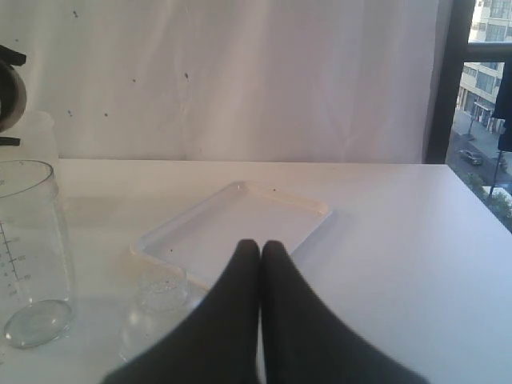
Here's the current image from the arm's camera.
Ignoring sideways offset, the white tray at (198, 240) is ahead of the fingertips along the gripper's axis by 13.7 inches.
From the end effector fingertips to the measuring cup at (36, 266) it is 11.4 inches.
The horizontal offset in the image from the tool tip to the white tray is 2.8 inches left.
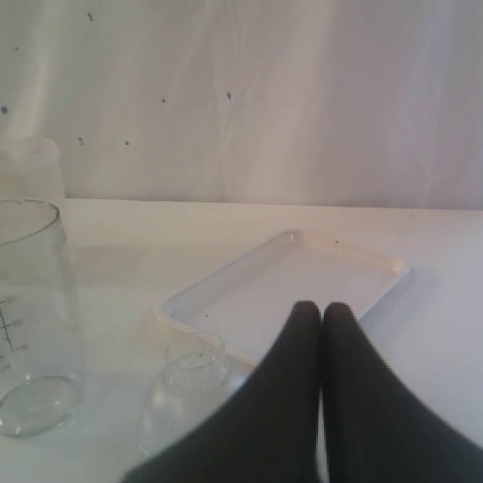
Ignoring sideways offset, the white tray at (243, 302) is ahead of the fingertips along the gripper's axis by 13.8 inches.
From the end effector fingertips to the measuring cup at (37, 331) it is 11.4 inches.
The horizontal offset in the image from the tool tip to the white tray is 2.8 inches left.
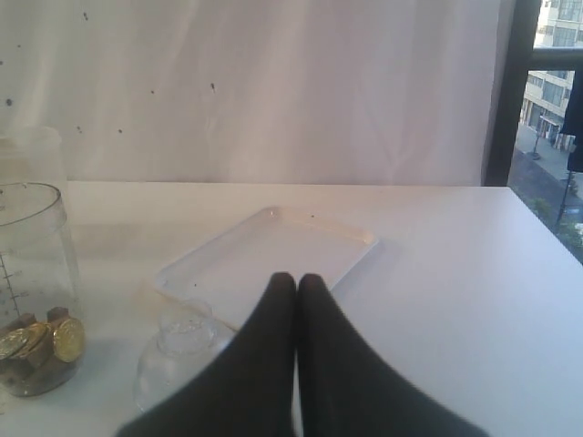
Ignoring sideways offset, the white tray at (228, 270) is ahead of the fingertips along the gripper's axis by 13.9 inches.
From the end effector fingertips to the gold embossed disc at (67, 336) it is 12.0 inches.
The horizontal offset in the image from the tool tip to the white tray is 2.7 inches left.
